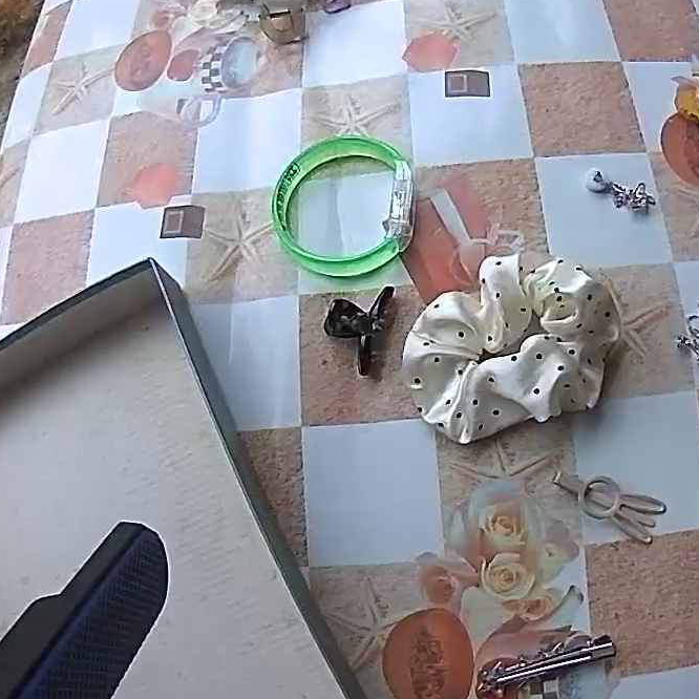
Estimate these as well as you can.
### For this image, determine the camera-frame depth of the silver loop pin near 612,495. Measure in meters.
about 0.285 meters

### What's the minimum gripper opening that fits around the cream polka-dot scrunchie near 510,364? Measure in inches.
about 4.2 inches

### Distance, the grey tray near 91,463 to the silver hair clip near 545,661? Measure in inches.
about 9.5 inches

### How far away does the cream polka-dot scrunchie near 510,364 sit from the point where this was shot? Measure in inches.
about 10.7 inches

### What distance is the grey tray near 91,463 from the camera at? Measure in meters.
about 0.294 meters

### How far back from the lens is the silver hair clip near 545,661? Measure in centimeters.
about 26.4 centimeters

